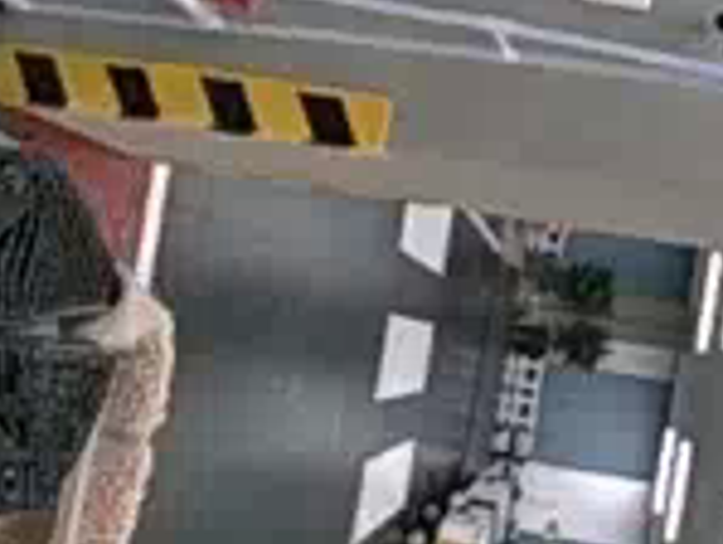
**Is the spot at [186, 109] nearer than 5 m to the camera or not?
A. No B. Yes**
B

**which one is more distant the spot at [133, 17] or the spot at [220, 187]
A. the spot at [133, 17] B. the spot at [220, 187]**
B

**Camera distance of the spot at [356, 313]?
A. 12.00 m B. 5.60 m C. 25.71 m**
B

